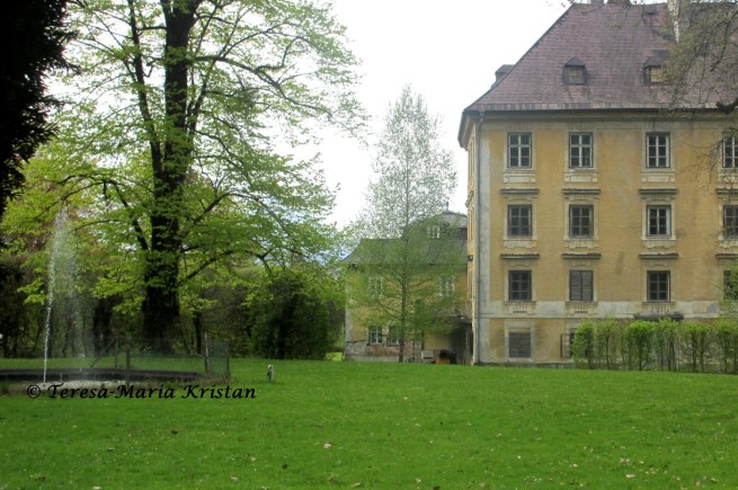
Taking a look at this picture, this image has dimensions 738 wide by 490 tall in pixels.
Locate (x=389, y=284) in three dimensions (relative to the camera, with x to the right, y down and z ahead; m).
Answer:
(1.10, 2.12, 45.82)

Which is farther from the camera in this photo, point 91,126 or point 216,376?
point 91,126

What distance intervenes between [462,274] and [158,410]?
34.4 meters

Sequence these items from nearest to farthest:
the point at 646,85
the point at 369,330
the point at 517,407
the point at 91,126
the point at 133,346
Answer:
the point at 517,407 < the point at 133,346 < the point at 91,126 < the point at 646,85 < the point at 369,330

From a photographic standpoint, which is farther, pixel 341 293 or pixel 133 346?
pixel 341 293

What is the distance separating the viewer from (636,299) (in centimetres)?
4344

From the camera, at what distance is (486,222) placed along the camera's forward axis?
44.3m

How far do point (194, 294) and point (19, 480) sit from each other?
17612 mm

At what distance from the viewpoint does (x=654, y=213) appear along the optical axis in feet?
143

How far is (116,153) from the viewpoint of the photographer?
968 inches

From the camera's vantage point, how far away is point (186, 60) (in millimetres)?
25226

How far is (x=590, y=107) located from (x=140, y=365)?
30070 millimetres

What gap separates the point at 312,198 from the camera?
26.0 meters

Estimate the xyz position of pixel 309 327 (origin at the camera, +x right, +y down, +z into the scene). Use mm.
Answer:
(-2347, 3256, 33981)

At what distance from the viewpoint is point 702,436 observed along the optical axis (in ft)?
45.1

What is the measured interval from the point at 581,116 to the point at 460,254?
32.3 feet

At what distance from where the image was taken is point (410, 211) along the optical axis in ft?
152

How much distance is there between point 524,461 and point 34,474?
6.46 meters

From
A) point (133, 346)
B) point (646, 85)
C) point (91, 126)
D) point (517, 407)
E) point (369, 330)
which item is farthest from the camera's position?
point (369, 330)

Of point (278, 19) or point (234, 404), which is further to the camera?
point (278, 19)

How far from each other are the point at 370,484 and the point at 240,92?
17.4 m

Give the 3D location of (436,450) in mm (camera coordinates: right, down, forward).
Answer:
(1013, 3069, 12708)

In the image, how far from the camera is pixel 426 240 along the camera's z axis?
45678 millimetres
